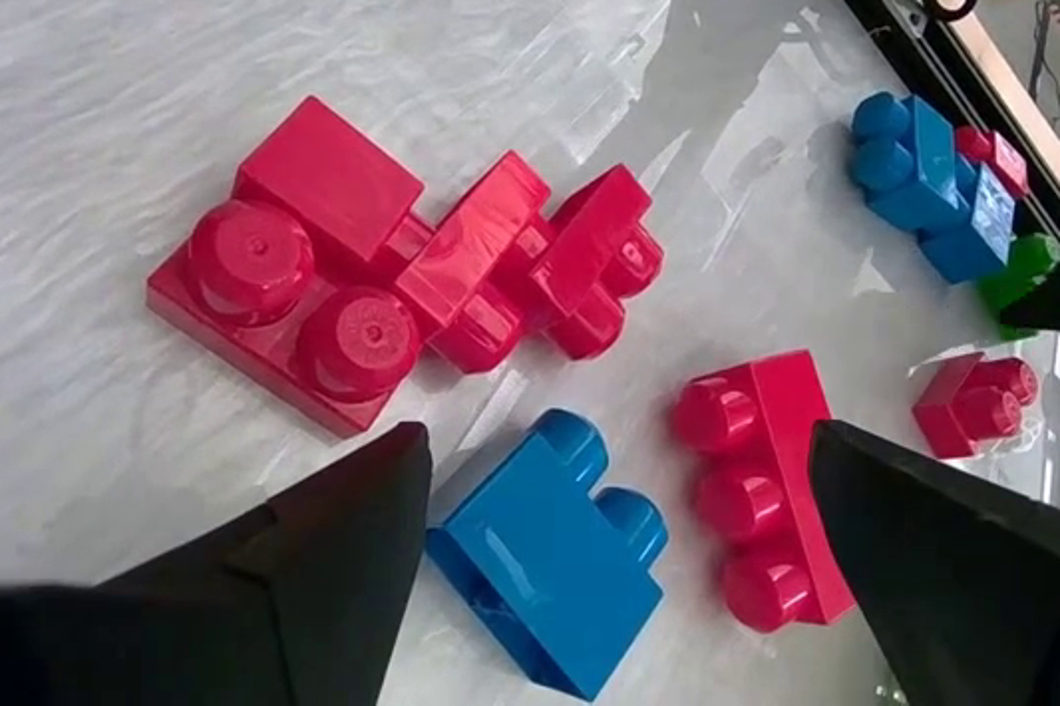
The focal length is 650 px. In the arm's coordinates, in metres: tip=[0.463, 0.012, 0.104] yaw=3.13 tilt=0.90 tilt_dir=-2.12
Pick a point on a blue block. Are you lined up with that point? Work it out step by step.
Blue block: at (553, 543)
Spot straight below the gripper: (445, 509)
Gap right in the picture ~ 0.031 m
Gap up in the picture ~ -0.008 m
Picture right, in the arm's axes = (cos(yaw), sin(yaw)) = (cos(3.13), sin(3.13)) = (-1.000, 0.012)
Picture up, in the arm's axes = (-sin(yaw), cos(yaw)) = (-0.012, -1.000)
Move = gap right * picture right + gap up * picture up = 0.031 * (-1.000, 0.012) + (-0.008) * (-0.012, -1.000) = (-0.031, 0.008) m
Target = tip + move = (0.463, 0.012) + (-0.031, 0.008) = (0.432, 0.020) m
Distance to move = sqrt((-0.031)**2 + 0.008**2) = 0.032 m
Lined up (within 0.02 m)? 0.032 >= 0.02, so no
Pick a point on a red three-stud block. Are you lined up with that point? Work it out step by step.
Red three-stud block: at (774, 496)
Spot straight below the gripper: (445, 509)
Gap right in the picture ~ 0.124 m
Gap up in the picture ~ 0.013 m
Picture right, in the arm's axes = (cos(yaw), sin(yaw)) = (cos(3.13), sin(3.13)) = (-1.000, 0.012)
Picture up, in the arm's axes = (-sin(yaw), cos(yaw)) = (-0.012, -1.000)
Move = gap right * picture right + gap up * picture up = 0.124 * (-1.000, 0.012) + 0.013 * (-0.012, -1.000) = (-0.124, -0.012) m
Target = tip + move = (0.463, 0.012) + (-0.124, -0.012) = (0.339, 0.000) m
Distance to move = sqrt((-0.124)**2 + (-0.012)**2) = 0.125 m
Lined up (within 0.02 m)? 0.125 >= 0.02, so no
